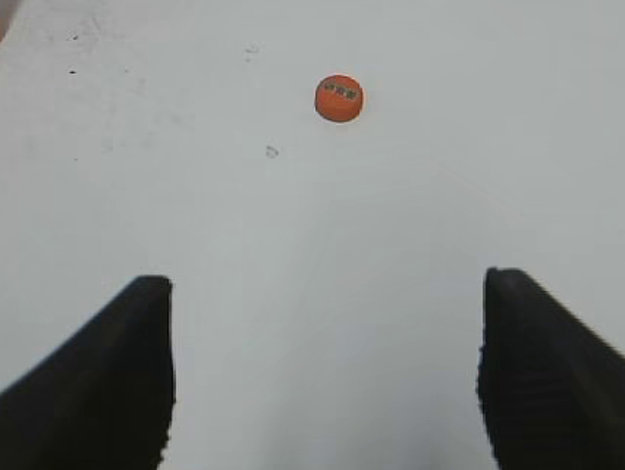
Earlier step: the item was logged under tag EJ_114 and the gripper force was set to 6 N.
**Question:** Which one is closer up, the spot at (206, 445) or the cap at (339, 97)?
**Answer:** the spot at (206, 445)

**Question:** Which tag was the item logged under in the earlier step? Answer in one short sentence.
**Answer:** The item was logged under tag EJ_114.

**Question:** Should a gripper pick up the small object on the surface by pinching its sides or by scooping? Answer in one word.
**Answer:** Pinching

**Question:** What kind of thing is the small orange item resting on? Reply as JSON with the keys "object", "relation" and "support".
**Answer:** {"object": "small orange item", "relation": "on", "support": "pale flat surface"}

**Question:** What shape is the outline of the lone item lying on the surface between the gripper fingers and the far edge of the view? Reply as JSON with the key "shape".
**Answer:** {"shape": "round"}

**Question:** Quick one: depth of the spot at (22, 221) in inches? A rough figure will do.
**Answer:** 15 inches

